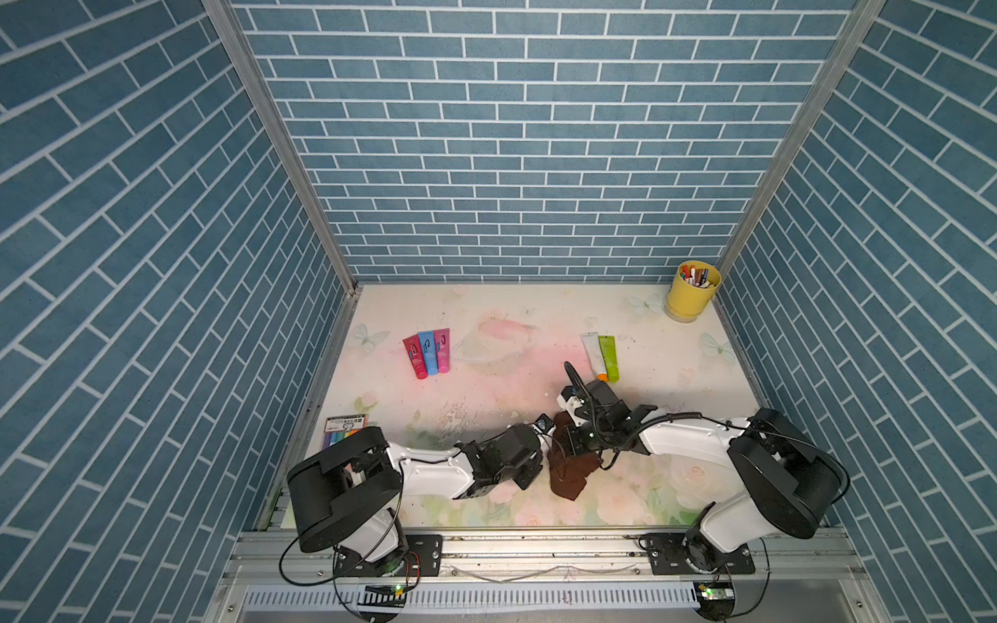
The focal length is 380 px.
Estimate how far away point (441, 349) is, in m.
1.05
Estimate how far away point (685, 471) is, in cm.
86.7
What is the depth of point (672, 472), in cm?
86.1
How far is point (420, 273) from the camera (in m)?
1.24
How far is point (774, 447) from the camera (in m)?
0.51
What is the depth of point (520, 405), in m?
0.97
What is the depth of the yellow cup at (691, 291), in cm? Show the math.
Edge pixels: (670, 284), (712, 298)
Real span ≈ 11.7 cm
Apparent span = √((712 − 670)² + (298 − 284)²) = 44 px
Distance from the camera = focal length × real span ÷ apparent span = 380 × 11.7 ÷ 44 = 101.0 cm
